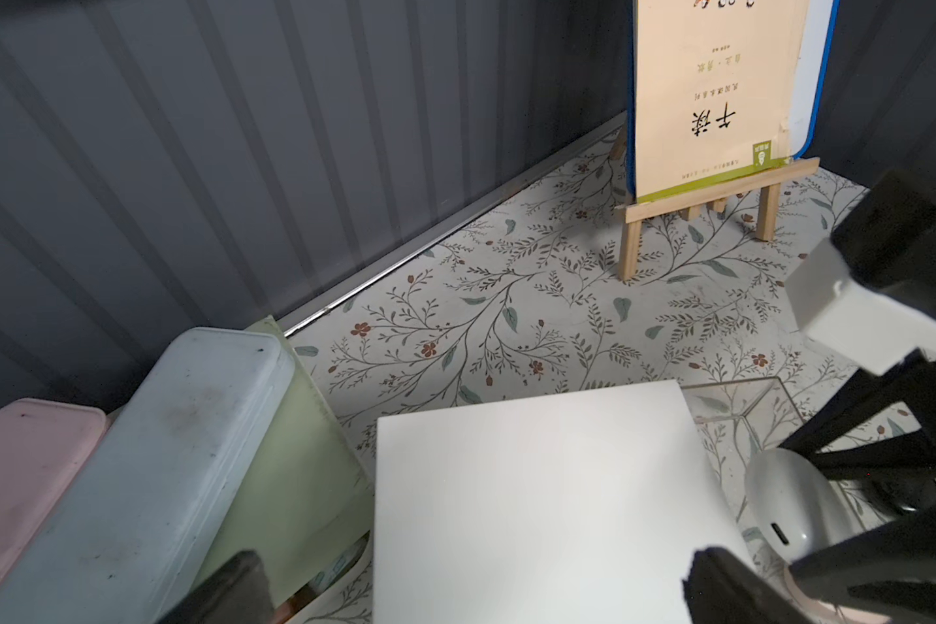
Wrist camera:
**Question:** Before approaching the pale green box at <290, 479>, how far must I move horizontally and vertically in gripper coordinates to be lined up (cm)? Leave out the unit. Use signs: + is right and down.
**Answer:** [-11.2, 11.3]

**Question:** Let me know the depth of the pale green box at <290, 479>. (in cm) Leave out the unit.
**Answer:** 26.7

